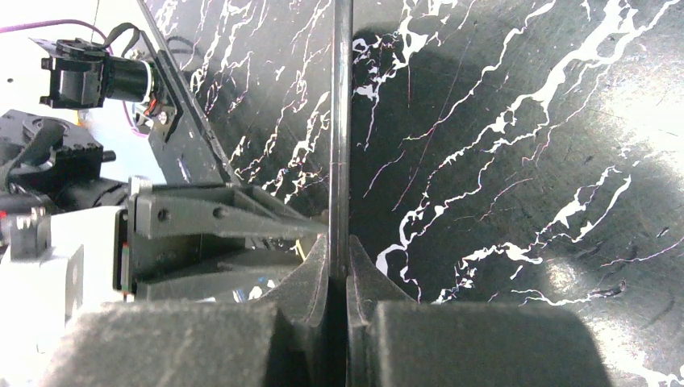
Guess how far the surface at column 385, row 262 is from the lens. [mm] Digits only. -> 283
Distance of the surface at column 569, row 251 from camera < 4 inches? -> No
